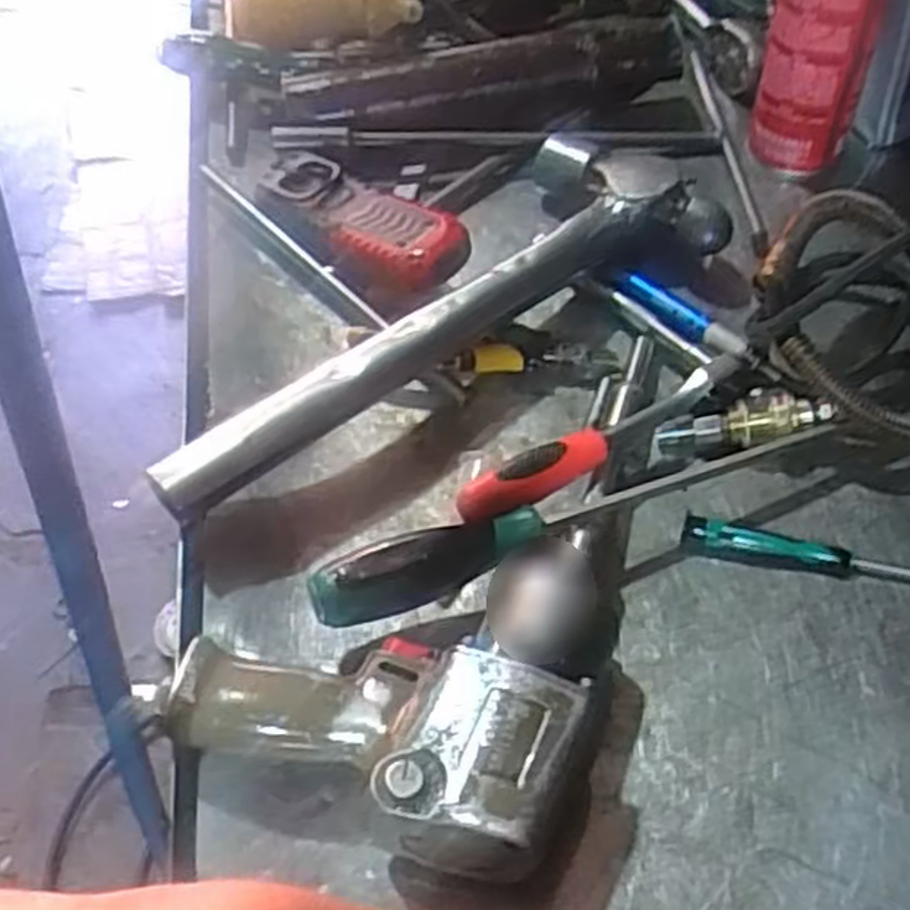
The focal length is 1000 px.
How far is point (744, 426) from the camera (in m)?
0.553
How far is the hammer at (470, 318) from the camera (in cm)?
57.9
